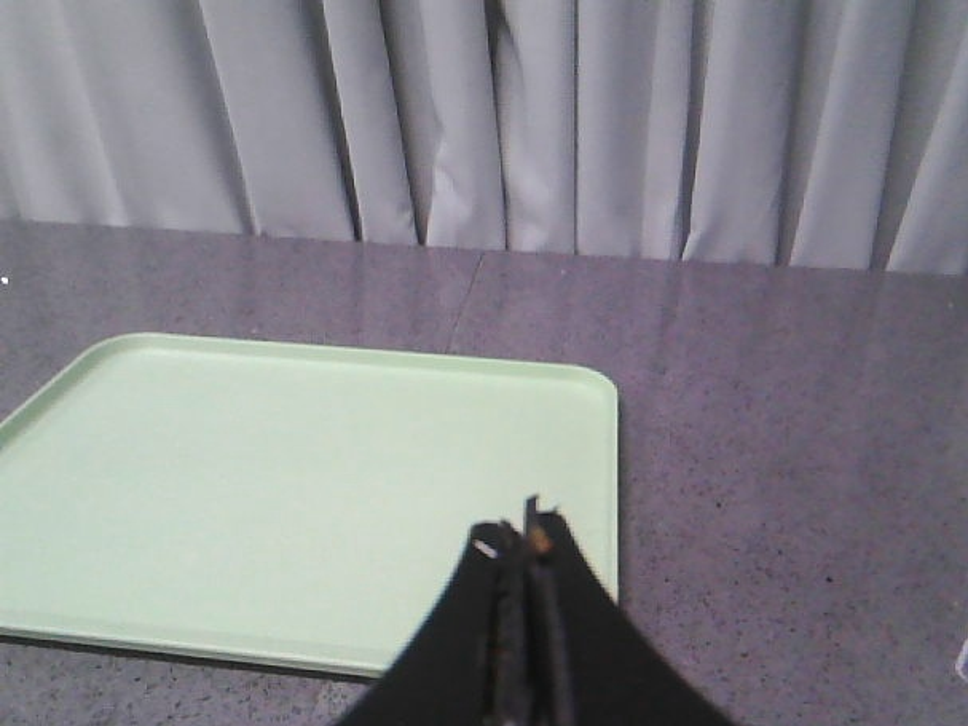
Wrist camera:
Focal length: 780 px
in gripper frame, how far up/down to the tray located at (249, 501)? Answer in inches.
Down by 6.0 inches.
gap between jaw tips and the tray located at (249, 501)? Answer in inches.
About 13.9 inches.
